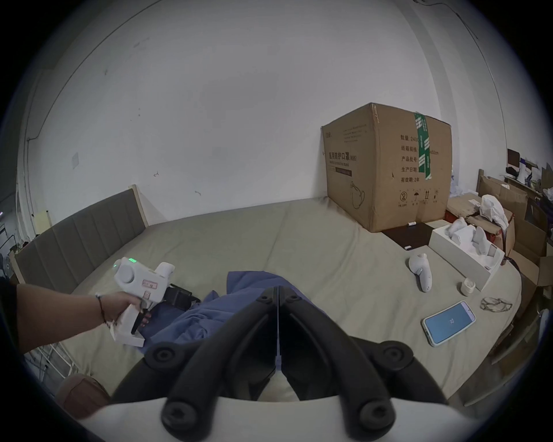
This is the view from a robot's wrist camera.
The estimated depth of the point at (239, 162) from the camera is 1040 mm.
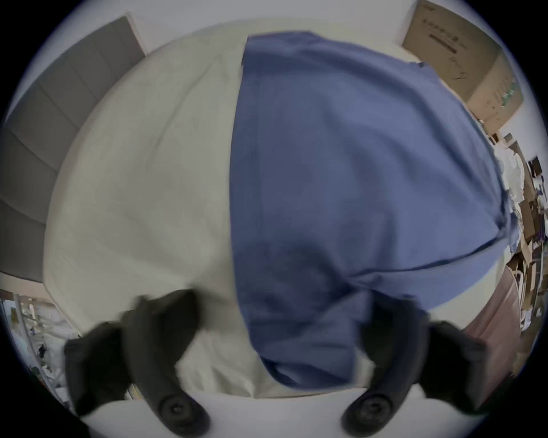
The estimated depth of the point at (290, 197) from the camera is 97 mm.
